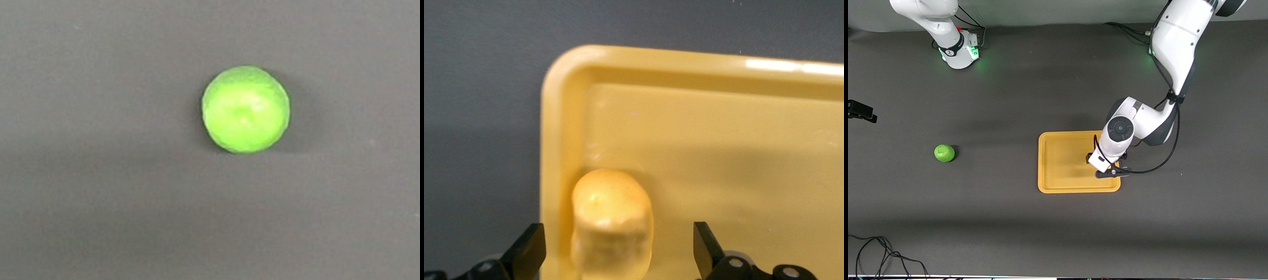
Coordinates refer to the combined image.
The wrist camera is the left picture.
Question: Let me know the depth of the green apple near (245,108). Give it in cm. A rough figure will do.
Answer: Approx. 50 cm

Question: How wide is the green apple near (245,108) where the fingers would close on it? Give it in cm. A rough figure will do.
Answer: Approx. 7 cm

